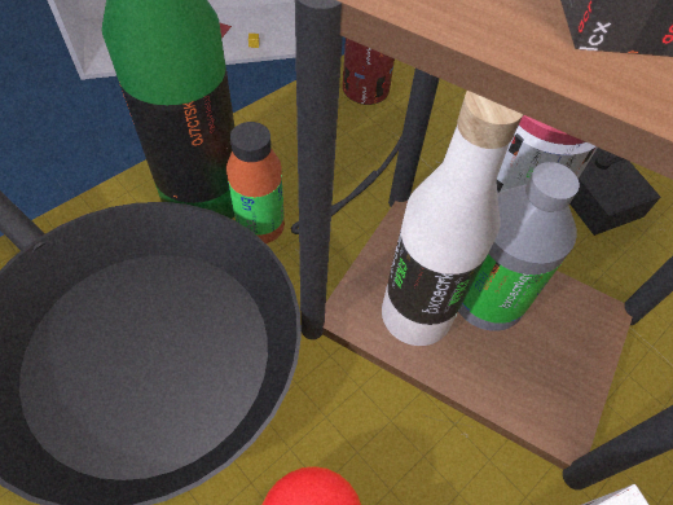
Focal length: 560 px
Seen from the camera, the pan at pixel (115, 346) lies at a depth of 45.3 cm.
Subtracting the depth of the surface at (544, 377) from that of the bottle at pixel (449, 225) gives -11.7 cm.
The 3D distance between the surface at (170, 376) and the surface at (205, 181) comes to 15.7 cm.
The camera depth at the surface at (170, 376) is 44.1 cm.
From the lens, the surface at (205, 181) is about 46.8 cm away.
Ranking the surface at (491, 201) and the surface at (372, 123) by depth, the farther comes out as the surface at (372, 123).
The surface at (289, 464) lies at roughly 41.3 cm from the camera.
